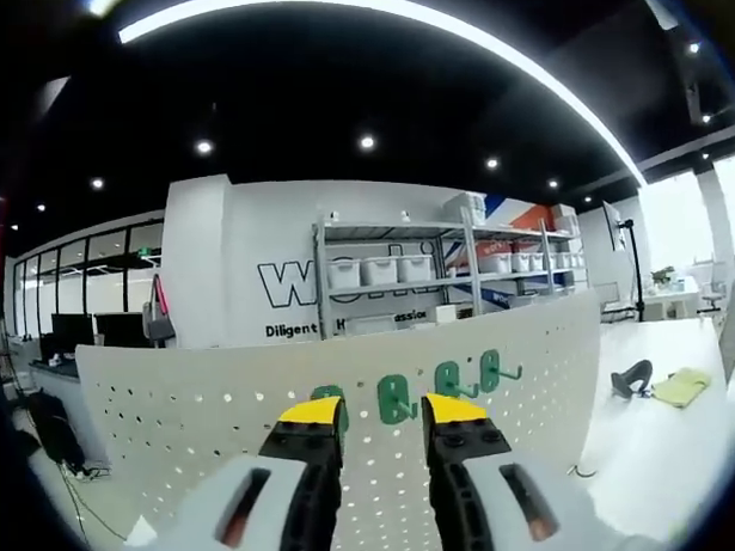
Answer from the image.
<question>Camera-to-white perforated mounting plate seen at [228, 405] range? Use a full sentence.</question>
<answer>The distance between the lens and the white perforated mounting plate seen at [228, 405] is 6 in.</answer>
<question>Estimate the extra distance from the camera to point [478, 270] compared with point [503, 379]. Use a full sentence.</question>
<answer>Along the optical axis, point [478, 270] is offset behind point [503, 379] by 105 in.</answer>
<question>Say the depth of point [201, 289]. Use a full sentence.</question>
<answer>The camera is separated from point [201, 289] by 79 in.</answer>
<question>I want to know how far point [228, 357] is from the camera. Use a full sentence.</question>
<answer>From where the picture was taken, point [228, 357] is about 6 in away.</answer>
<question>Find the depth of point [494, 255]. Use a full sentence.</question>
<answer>The camera sees point [494, 255] at a depth of 107 in.</answer>
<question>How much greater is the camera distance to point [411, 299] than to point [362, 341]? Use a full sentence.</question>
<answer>Relative to point [362, 341], point [411, 299] is further back by 104 in.</answer>
